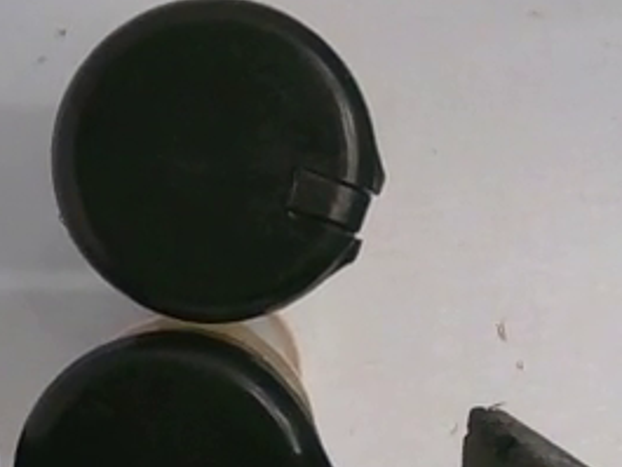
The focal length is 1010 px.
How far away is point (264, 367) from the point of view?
0.13 metres

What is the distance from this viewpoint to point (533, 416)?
235mm

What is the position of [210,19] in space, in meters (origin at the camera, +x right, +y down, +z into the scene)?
(-0.013, -0.026, 0.127)

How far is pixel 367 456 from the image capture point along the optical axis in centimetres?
23.3

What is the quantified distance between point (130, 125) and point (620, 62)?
0.478 feet

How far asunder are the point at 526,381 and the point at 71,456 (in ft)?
0.44

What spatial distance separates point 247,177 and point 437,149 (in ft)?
0.38

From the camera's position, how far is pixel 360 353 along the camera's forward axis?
0.23 m

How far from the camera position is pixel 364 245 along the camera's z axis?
0.765 ft

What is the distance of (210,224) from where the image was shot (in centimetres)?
12.6

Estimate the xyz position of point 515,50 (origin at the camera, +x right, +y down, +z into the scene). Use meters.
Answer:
(0.045, -0.041, 0.235)

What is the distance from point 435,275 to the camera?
0.23 metres

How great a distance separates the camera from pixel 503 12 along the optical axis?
0.23 m

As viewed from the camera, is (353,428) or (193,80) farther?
(353,428)

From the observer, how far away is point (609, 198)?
23.6cm

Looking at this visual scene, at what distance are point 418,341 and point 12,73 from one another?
11.2 centimetres

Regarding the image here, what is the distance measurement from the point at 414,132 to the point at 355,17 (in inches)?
1.14

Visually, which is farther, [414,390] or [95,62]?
[414,390]

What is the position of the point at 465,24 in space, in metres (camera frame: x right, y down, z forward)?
(0.034, -0.047, 0.234)
